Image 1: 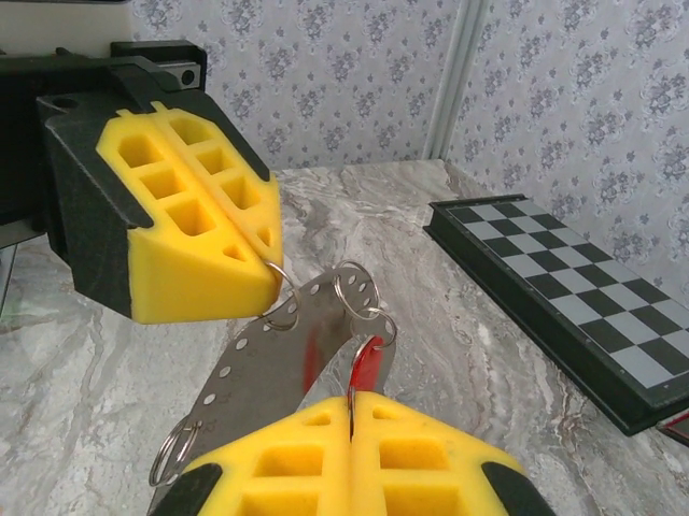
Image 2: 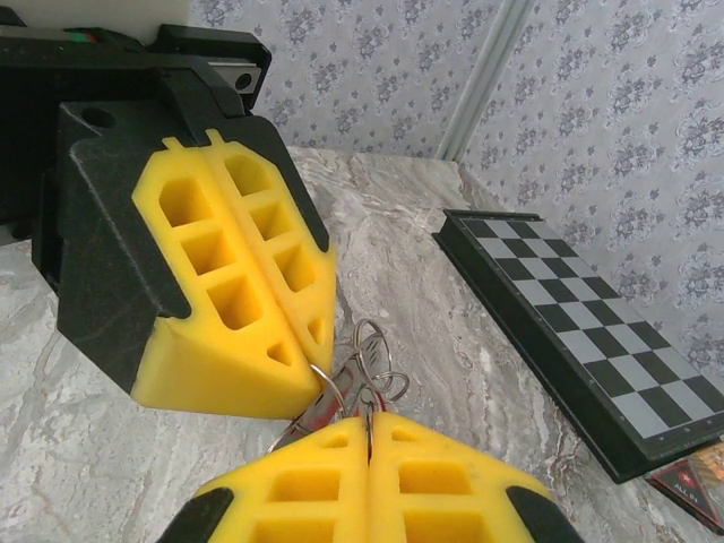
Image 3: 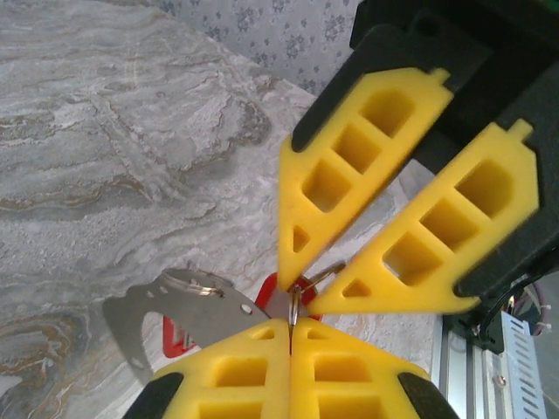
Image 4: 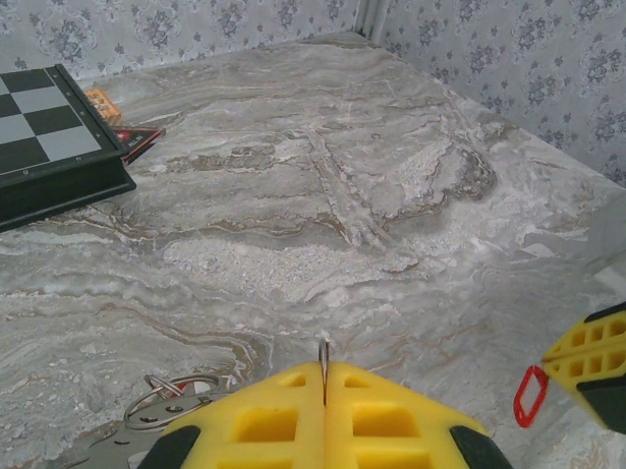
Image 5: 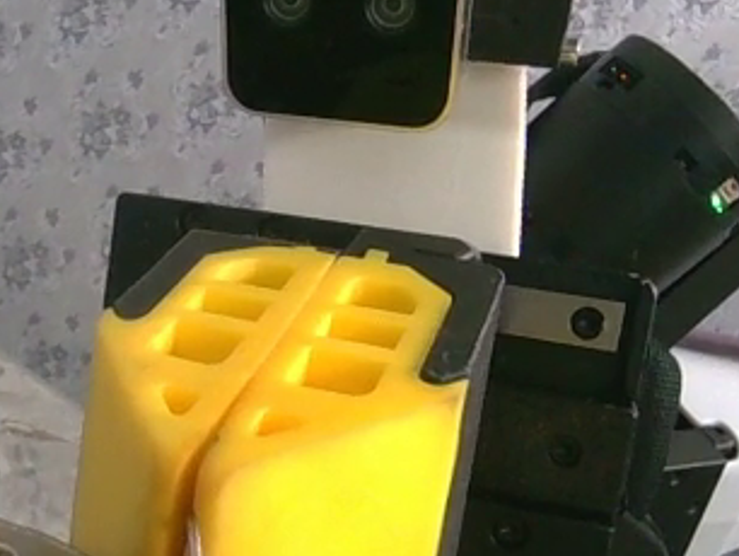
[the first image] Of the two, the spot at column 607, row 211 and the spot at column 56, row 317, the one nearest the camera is the spot at column 56, row 317.
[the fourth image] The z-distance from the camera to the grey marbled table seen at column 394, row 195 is 43.7 cm.
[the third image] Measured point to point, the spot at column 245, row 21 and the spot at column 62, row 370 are 67.5 cm apart.
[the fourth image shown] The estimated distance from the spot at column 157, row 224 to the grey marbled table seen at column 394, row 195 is 24.4 cm.
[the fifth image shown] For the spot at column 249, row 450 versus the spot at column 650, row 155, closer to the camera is the spot at column 249, row 450.
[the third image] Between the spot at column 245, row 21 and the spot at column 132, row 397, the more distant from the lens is the spot at column 245, row 21.
